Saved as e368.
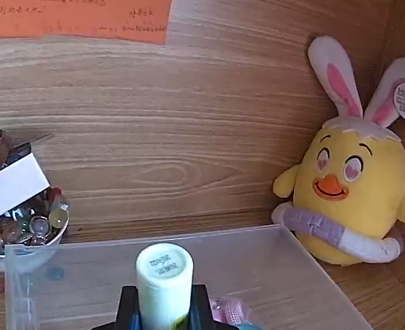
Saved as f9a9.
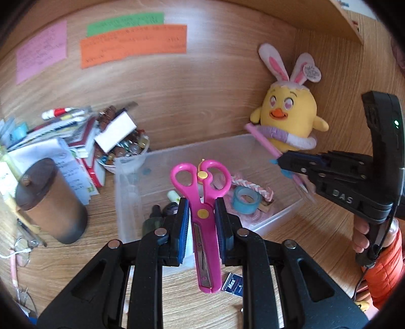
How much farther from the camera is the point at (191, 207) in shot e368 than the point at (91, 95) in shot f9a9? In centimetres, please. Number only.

22.4

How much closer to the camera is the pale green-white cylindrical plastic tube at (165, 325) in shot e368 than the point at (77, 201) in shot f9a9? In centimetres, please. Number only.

8.3

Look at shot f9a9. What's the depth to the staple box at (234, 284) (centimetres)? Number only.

14.5

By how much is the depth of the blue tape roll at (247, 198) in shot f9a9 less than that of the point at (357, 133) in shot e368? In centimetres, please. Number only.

18.6

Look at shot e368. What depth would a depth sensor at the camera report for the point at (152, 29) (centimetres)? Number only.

32.7

